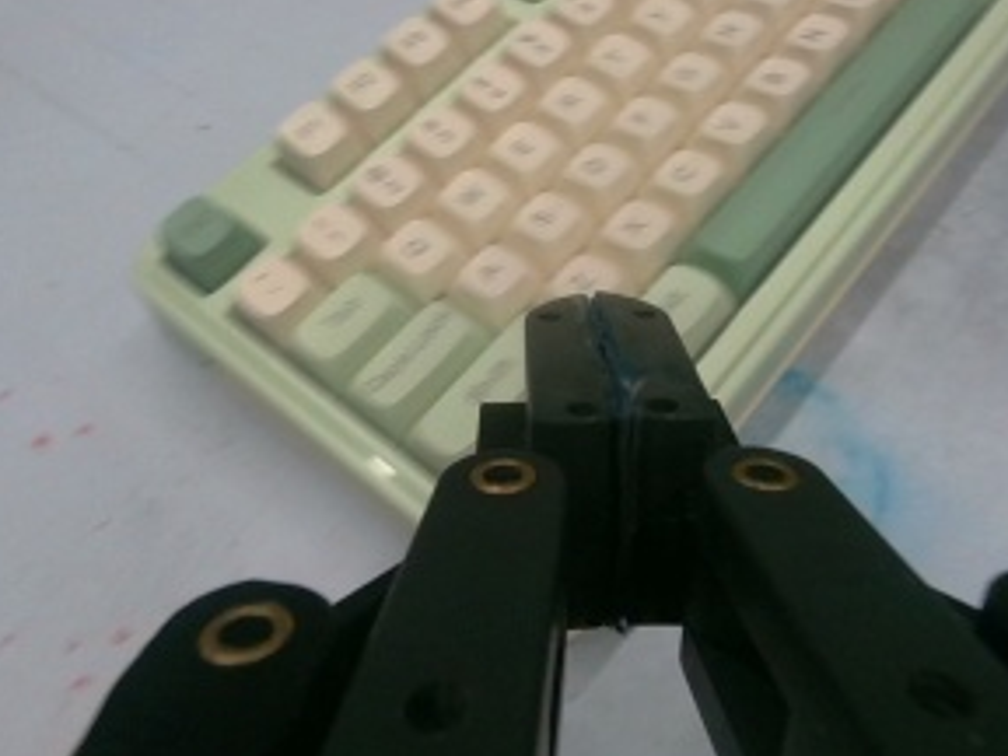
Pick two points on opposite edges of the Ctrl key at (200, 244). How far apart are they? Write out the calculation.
Actual size ≈ 1.8 cm
Endpoints: (175, 270), (230, 215)
Apparent size = √((230 − 175)² + (270 − 215)²) = 78 px
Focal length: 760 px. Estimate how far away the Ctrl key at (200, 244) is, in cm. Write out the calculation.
Distance from the camera = focal length × actual size ÷ apparent size = 760 × 1.8 ÷ 78 = 17.5 cm
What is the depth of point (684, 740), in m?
0.146
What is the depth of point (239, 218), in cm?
19.0
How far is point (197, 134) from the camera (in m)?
0.256
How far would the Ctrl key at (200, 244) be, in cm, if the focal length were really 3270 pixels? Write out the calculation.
Distance from the camera = focal length × actual size ÷ apparent size = 3270 × 1.8 ÷ 78 = 75.5 cm
